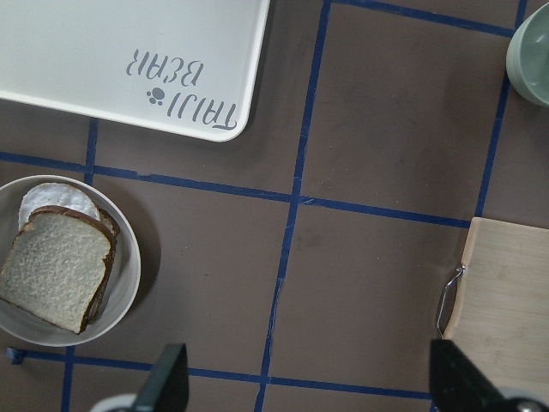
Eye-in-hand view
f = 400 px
Operator: Please estimate the fingertips' distance from the bread at [57, 265]. [centimetres] Don't use digits.
Robot: Thirty-eight centimetres.
